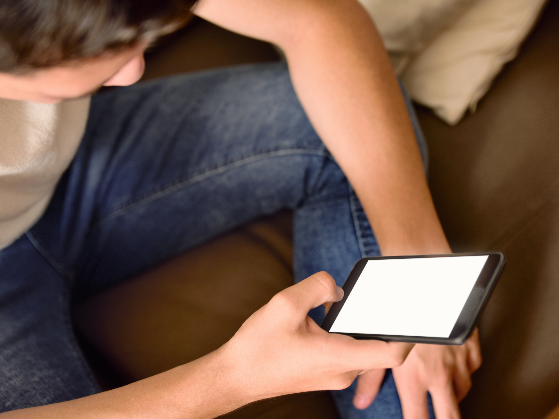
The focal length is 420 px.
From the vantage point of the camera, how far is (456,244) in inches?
27.4

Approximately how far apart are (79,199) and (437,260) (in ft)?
1.90

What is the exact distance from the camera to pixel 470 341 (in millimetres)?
628

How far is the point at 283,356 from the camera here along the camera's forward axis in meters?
0.43

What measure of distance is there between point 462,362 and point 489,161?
34cm

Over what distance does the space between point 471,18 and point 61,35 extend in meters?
0.75

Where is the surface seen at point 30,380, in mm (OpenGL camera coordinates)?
(-335, -231, -550)

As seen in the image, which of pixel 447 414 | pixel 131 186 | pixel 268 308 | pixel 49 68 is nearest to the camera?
pixel 49 68

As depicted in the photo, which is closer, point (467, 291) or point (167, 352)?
point (467, 291)

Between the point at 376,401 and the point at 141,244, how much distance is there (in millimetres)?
461

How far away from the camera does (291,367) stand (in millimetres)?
432

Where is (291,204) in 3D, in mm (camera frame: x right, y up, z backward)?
(22, 9, -768)

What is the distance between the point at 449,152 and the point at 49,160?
0.68 m

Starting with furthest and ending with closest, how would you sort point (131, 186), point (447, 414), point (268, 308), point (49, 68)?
point (131, 186)
point (447, 414)
point (268, 308)
point (49, 68)

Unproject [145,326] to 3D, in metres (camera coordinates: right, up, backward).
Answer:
(-0.23, -0.20, -0.70)

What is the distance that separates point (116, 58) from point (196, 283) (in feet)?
1.52

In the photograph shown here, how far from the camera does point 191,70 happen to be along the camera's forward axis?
100 centimetres

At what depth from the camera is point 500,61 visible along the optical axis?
782 mm

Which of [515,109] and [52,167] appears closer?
[52,167]

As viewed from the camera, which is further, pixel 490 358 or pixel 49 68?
pixel 490 358

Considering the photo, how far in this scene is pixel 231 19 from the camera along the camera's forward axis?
66 centimetres

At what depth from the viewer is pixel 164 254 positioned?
763 mm

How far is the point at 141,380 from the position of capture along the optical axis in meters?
0.48
